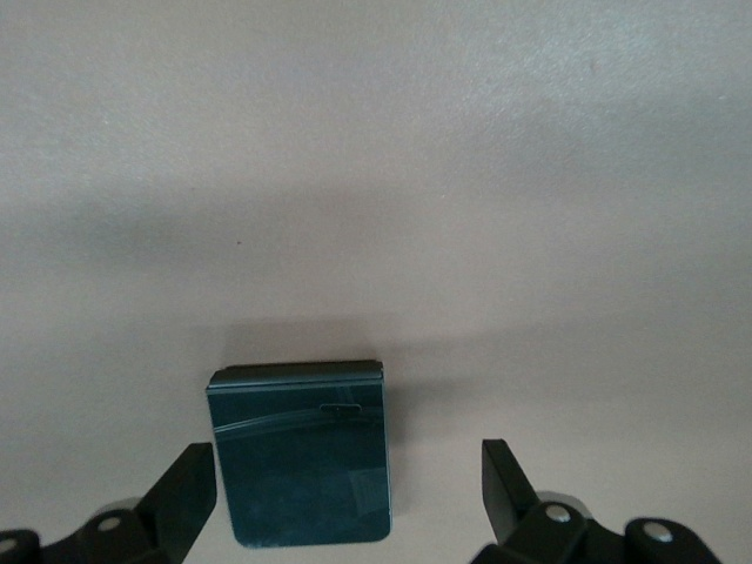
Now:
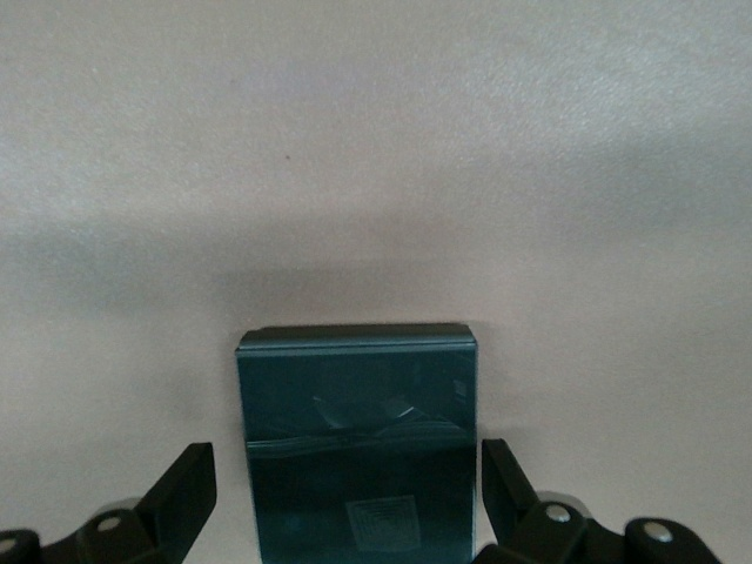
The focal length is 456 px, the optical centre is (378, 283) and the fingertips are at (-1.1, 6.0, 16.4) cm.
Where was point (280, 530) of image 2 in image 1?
[247, 515]
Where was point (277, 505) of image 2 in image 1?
[244, 496]
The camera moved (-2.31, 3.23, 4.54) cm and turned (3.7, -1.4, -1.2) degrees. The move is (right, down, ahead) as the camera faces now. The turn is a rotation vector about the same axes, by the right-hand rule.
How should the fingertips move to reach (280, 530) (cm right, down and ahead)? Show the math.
Match in image 1: (247, 515)
Lens distortion: small
With the camera's turn undone = (247, 515) rotated by (-3.7, 1.4, 1.2) degrees = (249, 549)
Parallax in x = 249 − 280 = -31 px
Pixels from centre = 249 − 378 = -129 px
Depth = (focal length × move right − pixels from centre × move ahead) / parallax = (456 × (-2.31) − (-129) × 4.54) / (-31) = (-1053.36 − (-585.66)) / (-31) = -467.7 / (-31) = 15.1 cm
Right of the camera = (x − centre x) × depth / focal length = (280 − 378) × 15.1 / 456 = -3.2 cm
Down from the camera = (y − centre y) × depth / focal length = (530 − 283) × 15.1 / 456 = 8.2 cm
From the fingertips = (right, down, depth) − fingertips = (-3.2, 8.2, 15.1) − (-1.1, 6.0, 16.4) = (-2.1, 2.2, -1.3) cm
Would the fingertips close on that exact spot? no
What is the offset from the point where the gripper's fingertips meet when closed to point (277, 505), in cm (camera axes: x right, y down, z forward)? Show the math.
Match in image 1: (244, 496)
Lens distortion: small
With the camera's turn undone = (244, 496) rotated by (-3.7, 1.4, 1.2) degrees = (247, 528)
Parallax in x = 247 − 277 = -30 px
Pixels from centre = 247 − 378 = -131 px
Depth = (focal length × move right − pixels from centre × move ahead) / parallax = (456 × (-2.31) − (-131) × 4.54) / (-30) = (-1053.36 − (-594.74)) / (-30) = -458.62 / (-30) = 15.3 cm
Right of the camera = (x − centre x) × depth / focal length = (277 − 378) × 15.3 / 456 = -3.4 cm
Down from the camera = (y − centre y) × depth / focal length = (505 − 283) × 15.3 / 456 = 7.4 cm
From the fingertips = (right, down, depth) − fingertips = (-3.4, 7.4, 15.3) − (-1.1, 6.0, 16.4) = (-2.3, 1.4, -1.1) cm
Would the fingertips close on that exact spot? maybe
